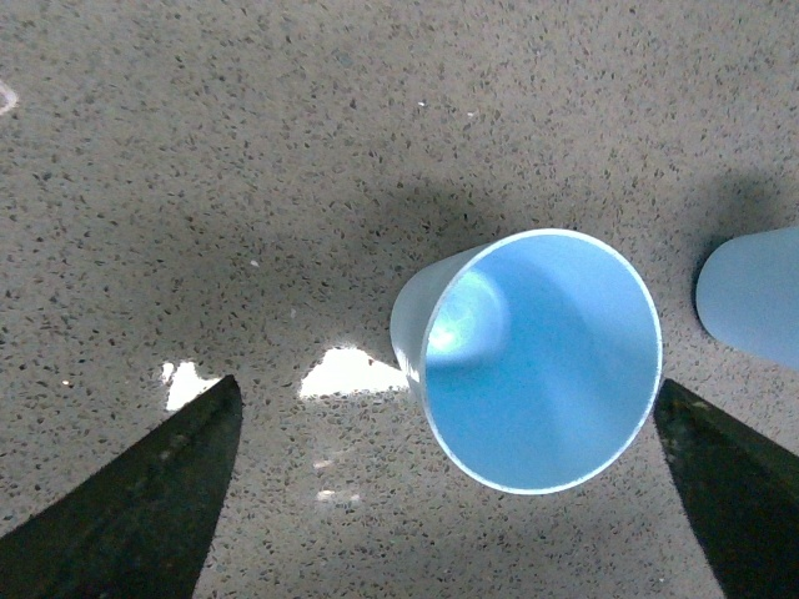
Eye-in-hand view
**Question:** how far do I still have to push forward to be even with the blue cup seen at (526, 336)
Use centimeters.
**Answer:** 9.3

**Question:** how much left or right till im lined up with the blue cup seen at (526, 336)
Use centimeters.
**Answer:** 4.2 to the right

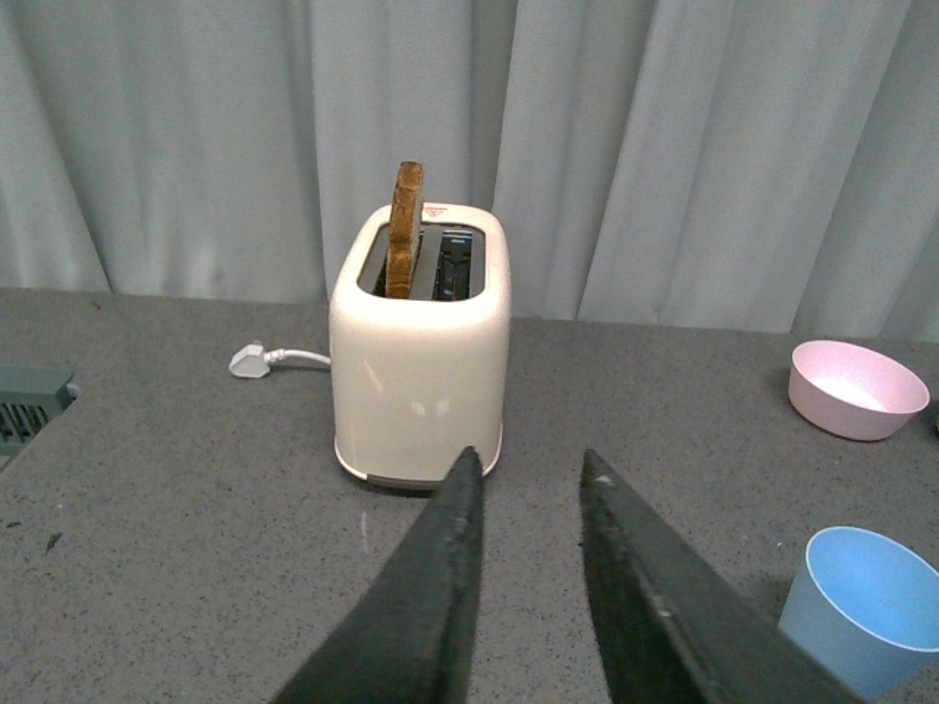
**Question:** how far do I still have to push forward to be even with the blue cup
Use centimeters.
**Answer:** 16.1

**Question:** how much left or right till im lined up with the blue cup
Use centimeters.
**Answer:** 23.8 to the right

